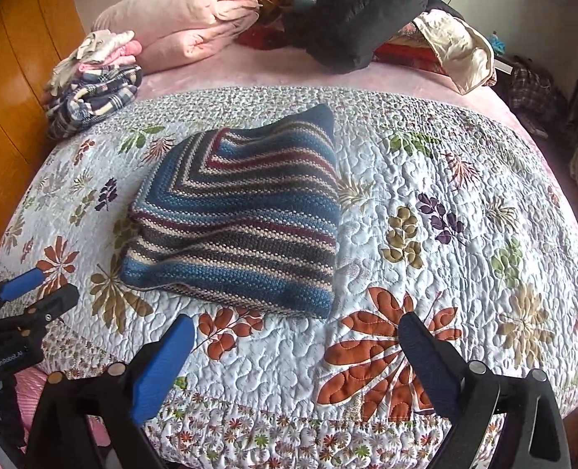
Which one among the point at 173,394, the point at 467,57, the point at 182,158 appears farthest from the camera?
the point at 467,57

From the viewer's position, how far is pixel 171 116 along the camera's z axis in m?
0.52

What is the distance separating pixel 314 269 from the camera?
25.2 centimetres

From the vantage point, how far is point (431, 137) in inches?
16.29

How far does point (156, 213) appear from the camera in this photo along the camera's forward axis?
0.875 feet

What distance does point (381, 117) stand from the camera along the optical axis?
1.479 feet

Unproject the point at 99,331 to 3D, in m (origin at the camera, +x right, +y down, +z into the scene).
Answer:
(-0.262, 0.130, 0.259)

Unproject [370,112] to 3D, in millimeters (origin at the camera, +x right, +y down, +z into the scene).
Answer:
(164, -252, 461)

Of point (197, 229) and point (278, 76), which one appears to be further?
point (278, 76)

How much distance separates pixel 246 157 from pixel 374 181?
0.627ft

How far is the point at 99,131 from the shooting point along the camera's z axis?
563mm

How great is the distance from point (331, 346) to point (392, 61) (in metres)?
0.81

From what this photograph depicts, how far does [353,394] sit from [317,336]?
0.248 feet

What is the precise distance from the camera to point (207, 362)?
0.800 feet

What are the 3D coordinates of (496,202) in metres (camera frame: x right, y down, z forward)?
(0.354, -0.059, 0.326)

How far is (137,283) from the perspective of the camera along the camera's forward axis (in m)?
0.24

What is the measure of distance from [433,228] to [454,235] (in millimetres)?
36

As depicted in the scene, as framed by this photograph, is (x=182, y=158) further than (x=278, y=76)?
No

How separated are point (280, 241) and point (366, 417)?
20.4cm

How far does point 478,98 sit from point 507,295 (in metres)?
0.61

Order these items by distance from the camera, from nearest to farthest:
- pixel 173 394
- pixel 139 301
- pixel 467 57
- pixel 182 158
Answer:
pixel 173 394, pixel 139 301, pixel 182 158, pixel 467 57

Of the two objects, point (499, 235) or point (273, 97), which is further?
point (273, 97)

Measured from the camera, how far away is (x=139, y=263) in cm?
24.7
